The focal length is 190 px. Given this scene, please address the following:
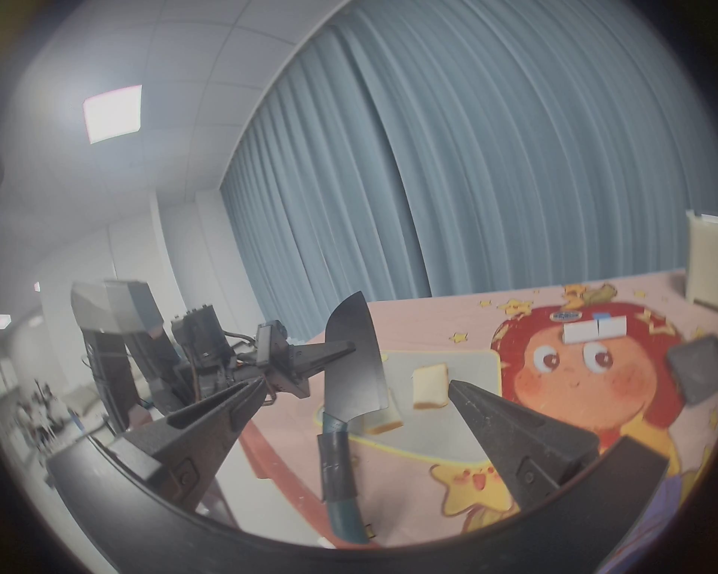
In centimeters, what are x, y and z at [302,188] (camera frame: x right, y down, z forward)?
(-45.7, -80.4, 146.6)

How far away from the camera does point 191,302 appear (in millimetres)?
2589

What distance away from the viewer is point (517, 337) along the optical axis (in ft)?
0.897

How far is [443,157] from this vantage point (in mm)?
810

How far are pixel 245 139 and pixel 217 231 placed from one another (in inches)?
66.06

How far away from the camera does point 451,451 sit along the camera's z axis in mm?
150

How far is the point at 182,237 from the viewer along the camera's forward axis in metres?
2.531

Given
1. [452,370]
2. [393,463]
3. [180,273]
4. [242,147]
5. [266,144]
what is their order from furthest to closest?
[180,273], [242,147], [266,144], [452,370], [393,463]

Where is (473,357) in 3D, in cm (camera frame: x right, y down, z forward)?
(18.6, 11.5, 27.5)

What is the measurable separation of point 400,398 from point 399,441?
6.9 centimetres

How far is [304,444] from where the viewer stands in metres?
0.216

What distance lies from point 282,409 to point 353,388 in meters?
0.221

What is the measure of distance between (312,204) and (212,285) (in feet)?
8.426

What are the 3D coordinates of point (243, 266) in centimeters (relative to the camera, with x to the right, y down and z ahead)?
(-197.4, -33.9, 305.6)

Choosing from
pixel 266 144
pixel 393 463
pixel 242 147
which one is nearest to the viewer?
pixel 393 463

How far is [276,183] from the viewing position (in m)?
1.679

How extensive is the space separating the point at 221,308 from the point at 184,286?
2.431 feet

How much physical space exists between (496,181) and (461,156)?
0.219 m

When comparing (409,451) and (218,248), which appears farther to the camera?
(218,248)

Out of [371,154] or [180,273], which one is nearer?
[371,154]

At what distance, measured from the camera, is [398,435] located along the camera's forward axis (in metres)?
0.195

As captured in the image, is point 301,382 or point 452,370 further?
point 452,370

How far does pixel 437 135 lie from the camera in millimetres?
785
